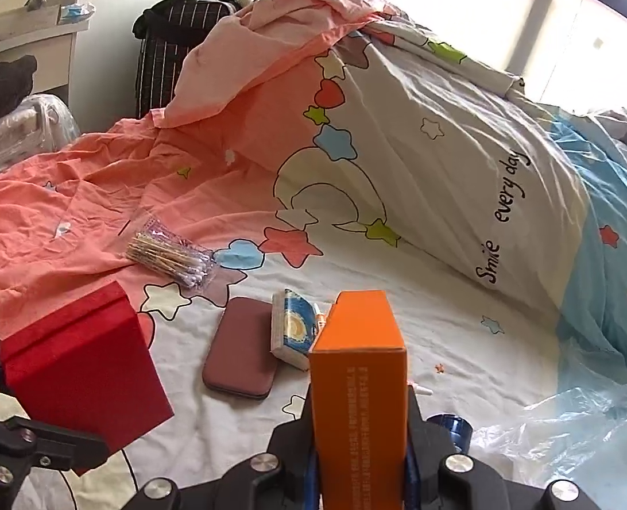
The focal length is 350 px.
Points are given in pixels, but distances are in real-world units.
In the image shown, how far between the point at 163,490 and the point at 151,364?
88 millimetres

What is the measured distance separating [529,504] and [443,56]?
2.063ft

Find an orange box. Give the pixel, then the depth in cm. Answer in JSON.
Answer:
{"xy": [358, 419], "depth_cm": 7.5}

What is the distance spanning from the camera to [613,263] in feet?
1.171

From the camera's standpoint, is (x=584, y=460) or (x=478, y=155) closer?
(x=584, y=460)

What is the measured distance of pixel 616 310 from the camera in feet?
1.190

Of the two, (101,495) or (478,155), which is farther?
(478,155)

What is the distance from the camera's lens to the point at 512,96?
530 millimetres

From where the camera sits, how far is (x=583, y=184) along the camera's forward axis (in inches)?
15.30

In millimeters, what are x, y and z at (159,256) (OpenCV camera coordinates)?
(-170, -3, 364)

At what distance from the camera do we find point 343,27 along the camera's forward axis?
18.31 inches

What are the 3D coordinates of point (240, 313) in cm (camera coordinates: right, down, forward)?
(-7.1, 5.4, 33.1)

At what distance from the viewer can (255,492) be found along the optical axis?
6.5 cm

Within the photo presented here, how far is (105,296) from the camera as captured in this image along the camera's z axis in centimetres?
13.8

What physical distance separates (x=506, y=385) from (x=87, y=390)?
386 mm

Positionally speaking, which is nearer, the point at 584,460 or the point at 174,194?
the point at 584,460

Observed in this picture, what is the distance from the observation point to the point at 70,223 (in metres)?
0.403

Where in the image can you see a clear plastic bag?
[588, 447]

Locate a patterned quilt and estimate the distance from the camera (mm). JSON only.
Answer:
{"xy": [445, 142], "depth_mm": 446}

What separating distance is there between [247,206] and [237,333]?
0.803ft
